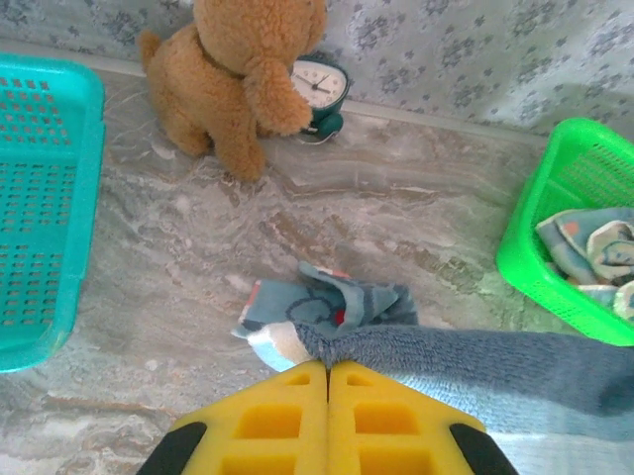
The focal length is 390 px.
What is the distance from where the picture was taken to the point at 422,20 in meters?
0.449

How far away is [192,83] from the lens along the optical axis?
37.4 centimetres

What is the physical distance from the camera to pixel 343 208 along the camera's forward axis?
0.481 metres

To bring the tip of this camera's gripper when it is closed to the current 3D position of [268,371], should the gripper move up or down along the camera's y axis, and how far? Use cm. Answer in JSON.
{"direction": "down", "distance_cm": 10.0}

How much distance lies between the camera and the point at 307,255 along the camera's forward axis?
446mm

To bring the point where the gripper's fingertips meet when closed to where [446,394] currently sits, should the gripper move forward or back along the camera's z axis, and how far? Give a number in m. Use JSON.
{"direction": "forward", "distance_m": 0.022}

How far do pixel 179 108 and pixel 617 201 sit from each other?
60.0 cm

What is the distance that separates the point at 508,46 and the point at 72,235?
52.1 centimetres

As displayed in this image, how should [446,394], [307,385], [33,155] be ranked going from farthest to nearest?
[33,155]
[446,394]
[307,385]

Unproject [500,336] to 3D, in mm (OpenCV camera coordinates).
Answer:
(60, 33, 130)

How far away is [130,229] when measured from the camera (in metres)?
0.408

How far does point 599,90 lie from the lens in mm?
553

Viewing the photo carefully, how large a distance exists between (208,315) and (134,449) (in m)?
0.132

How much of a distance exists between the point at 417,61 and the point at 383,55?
4.6 cm

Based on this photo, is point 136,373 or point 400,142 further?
point 400,142

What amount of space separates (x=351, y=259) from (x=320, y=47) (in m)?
0.268

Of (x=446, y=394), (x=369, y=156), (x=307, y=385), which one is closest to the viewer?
(x=307, y=385)

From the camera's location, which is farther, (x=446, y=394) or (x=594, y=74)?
(x=594, y=74)

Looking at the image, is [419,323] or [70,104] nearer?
[70,104]

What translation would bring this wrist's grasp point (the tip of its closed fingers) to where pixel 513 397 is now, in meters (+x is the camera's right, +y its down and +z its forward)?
(0.059, 0.015, 0.028)

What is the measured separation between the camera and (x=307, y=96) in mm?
466

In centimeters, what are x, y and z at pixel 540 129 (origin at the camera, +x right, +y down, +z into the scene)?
(35.7, -17.8, 63.0)

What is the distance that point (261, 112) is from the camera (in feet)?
1.126

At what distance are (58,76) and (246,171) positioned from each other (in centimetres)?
19.0

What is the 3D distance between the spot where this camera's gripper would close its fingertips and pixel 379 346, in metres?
0.020

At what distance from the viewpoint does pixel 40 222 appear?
38.4 centimetres

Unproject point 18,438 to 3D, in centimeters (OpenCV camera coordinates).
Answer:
(-25.4, 16.8, 32.3)
